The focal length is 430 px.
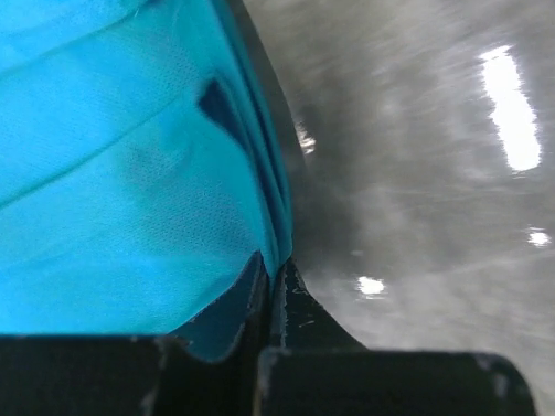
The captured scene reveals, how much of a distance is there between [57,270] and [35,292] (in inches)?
0.74

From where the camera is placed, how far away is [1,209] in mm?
180

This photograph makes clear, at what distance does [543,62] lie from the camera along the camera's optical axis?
12.1 cm

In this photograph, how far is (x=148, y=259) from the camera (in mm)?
173

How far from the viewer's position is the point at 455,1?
0.122 m

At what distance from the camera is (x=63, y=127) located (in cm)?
16.2

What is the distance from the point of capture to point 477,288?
147mm

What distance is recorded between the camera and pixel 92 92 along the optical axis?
0.505 ft

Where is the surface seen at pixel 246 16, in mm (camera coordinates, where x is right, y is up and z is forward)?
(-10, 61, 138)

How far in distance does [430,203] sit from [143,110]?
0.339ft

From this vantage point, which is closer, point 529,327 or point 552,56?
point 552,56

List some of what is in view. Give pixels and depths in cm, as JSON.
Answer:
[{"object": "cloth", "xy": [98, 167], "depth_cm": 16.3}]

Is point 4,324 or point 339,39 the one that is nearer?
point 339,39

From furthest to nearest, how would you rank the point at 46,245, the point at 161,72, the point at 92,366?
the point at 46,245 > the point at 161,72 > the point at 92,366

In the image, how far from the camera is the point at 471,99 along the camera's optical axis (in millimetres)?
129

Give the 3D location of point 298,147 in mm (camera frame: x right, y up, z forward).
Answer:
(7, 21, 147)

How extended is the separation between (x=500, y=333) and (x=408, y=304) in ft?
0.111

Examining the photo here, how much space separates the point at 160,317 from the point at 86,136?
78 millimetres
